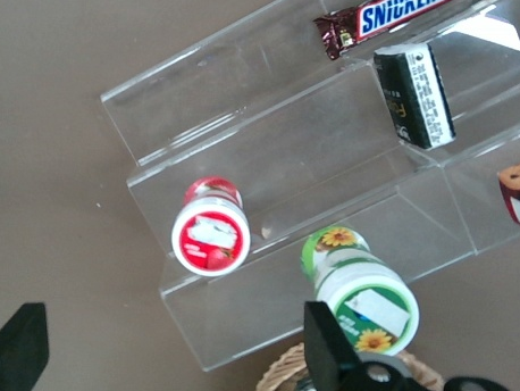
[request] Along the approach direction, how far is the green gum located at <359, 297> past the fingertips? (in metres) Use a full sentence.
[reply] Along the gripper's pointing direction, the green gum located at <359, 297> lies ahead of the fingertips by 0.08m.
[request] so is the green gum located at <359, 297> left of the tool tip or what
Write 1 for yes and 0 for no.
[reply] 0
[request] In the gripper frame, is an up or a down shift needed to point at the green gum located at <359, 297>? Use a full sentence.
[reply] For pointing at the green gum located at <359, 297>, the required vertical shift in the end effector's frame is down.
